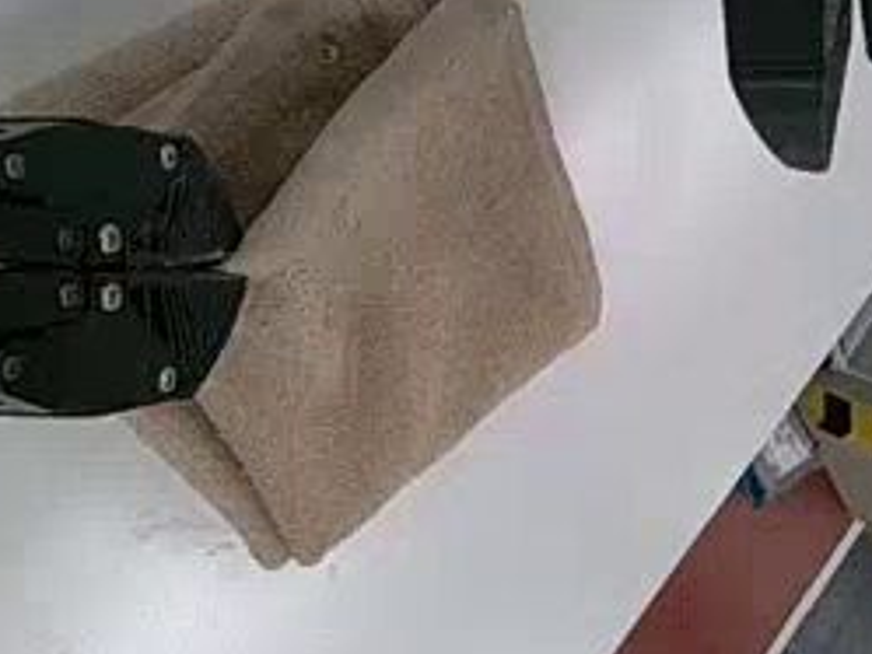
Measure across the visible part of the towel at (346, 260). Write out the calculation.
Physical size: about 20.2 cm
Endpoints: (216, 1), (442, 451)
Size in the image = sqrt((442 - 216)^2 + (451 - 1)^2) = 504 px
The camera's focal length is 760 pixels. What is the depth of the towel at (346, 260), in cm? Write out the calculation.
Distance from the camera = focal length * physical size / size in the image = 760 * 20.2 / 504 = 30.5 cm
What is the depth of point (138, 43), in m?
0.257
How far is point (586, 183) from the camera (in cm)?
39.4
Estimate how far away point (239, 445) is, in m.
0.276
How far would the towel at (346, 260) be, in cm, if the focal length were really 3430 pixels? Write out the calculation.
Distance from the camera = focal length * physical size / size in the image = 3430 * 20.2 / 504 = 137.5 cm
